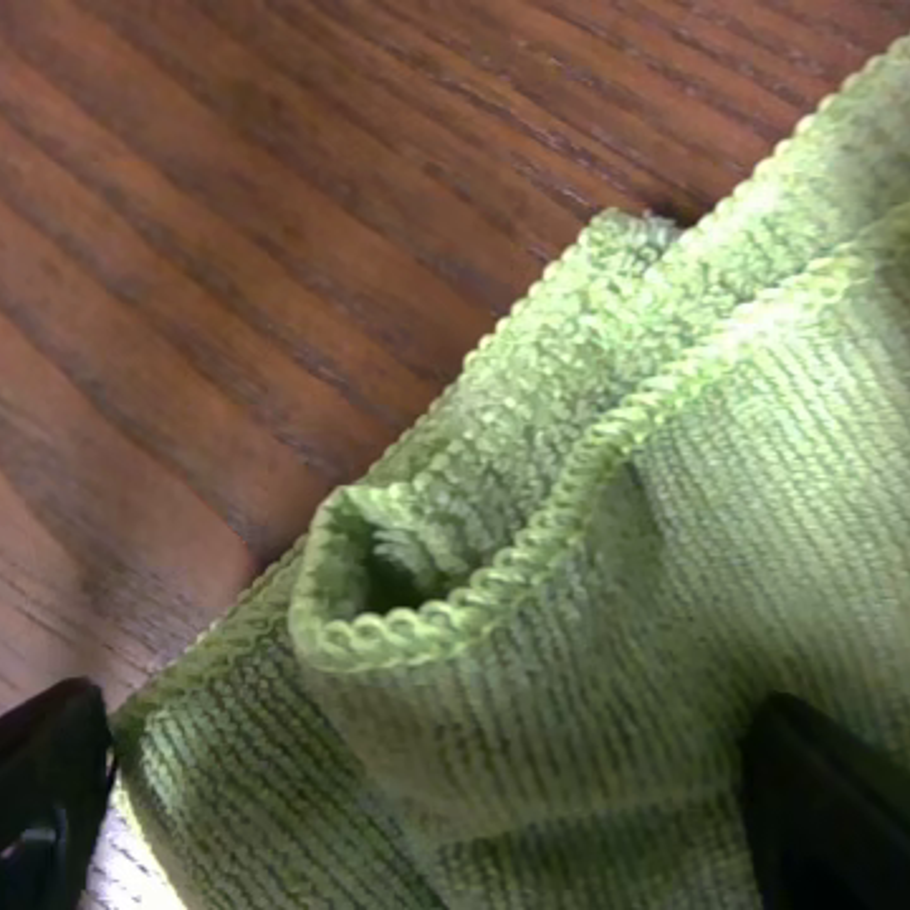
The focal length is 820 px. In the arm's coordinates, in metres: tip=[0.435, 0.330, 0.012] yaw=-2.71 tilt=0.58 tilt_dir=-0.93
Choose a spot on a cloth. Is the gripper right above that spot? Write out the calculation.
Cloth: at (835, 380)
Going straight down, the gripper lands at: (420, 752)
Gap right in the image: about 0.046 m
Gap up in the image: about 0.042 m
Image right, in the arm's axes = (cos(yaw), sin(yaw)) = (cos(-2.71), sin(-2.71)) = (-0.908, -0.418)
Image up, in the arm's axes = (-sin(yaw), cos(yaw)) = (0.418, -0.908)
Move = gap right * image right + gap up * image up = 0.046 * (-0.908, -0.418) + 0.042 * (0.418, -0.908) = (-0.024, -0.057) m
Target = tip + move = (0.435, 0.330) + (-0.024, -0.057) = (0.411, 0.273) m
Length of the move = sqrt((-0.024)^2 + (-0.057)^2) = 0.062 m
Lined up (within 0.02 m)? 0.062 >= 0.02, so no
